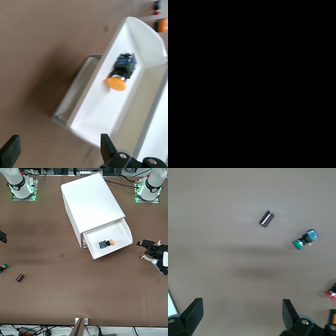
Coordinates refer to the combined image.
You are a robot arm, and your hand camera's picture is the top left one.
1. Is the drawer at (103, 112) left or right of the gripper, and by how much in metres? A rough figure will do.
right by 0.08
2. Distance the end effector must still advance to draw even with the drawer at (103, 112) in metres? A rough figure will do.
0.12
